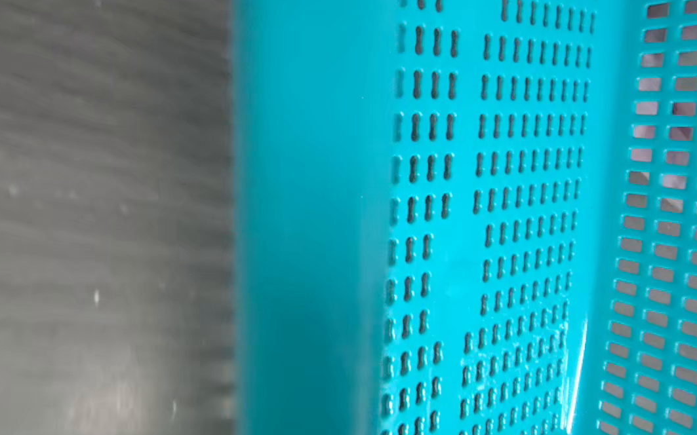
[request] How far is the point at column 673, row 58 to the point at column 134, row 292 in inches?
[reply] 10.1 inches.
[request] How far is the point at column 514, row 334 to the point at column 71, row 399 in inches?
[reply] 7.7 inches.
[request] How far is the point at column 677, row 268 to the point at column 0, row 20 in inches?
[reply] 11.7 inches.
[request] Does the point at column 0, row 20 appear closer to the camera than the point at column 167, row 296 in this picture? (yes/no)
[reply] Yes.
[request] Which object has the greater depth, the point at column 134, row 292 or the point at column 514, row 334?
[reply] The point at column 514, row 334.
